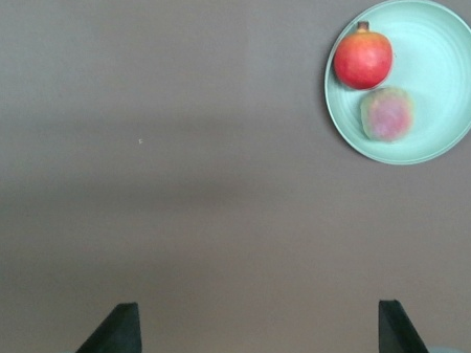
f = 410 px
Operator: teleop here, will the pale fruit seen at x=387, y=114 fit between the pads at 40 millimetres open? Answer yes or no.
Robot: no
Operator: The apple seen at x=362, y=59 — depth (mm)? No need to be exact. Write numbers in words.
Robot: five hundred thirty millimetres
Operator: How far is the pale fruit seen at x=387, y=114 to the apple seen at x=362, y=59 (mm)? No need to be exact. Write numbers in words.
Robot: eighty-one millimetres
Operator: How far does the green plate seen at x=445, y=65 lie from the point of view of this shot (mm)? No need to be exact. Write numbers in words.
Robot: five hundred seventy-eight millimetres
